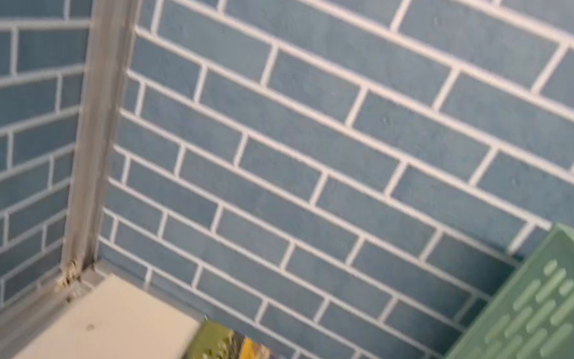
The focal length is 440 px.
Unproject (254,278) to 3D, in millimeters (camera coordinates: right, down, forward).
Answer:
(-42, 116, 527)

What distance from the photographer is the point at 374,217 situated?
477 millimetres

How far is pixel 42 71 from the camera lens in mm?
405

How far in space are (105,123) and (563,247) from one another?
441 millimetres

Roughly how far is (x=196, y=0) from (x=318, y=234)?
25.8 cm

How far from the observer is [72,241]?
1.756 ft

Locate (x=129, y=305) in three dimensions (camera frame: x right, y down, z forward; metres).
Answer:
(-0.193, 0.144, 0.499)

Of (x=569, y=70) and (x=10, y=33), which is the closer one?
(x=10, y=33)

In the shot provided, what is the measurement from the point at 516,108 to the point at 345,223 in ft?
0.579

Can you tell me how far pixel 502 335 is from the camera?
0.353m

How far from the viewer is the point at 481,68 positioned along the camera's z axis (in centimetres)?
42.7

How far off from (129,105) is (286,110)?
0.185 m

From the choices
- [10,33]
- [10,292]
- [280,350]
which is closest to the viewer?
[10,33]

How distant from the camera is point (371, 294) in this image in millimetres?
498

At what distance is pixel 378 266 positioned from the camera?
0.488 meters

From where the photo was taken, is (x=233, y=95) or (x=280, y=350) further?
(x=280, y=350)

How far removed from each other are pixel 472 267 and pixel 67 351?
42.2 centimetres

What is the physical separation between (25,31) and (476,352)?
0.455 m

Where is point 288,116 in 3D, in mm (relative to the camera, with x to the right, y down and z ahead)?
(-3, -56, 472)

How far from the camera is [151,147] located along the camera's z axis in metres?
0.517

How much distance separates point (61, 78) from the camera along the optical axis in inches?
17.06

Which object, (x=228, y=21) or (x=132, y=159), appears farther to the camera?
(x=132, y=159)

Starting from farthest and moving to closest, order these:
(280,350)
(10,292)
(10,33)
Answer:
(280,350), (10,292), (10,33)
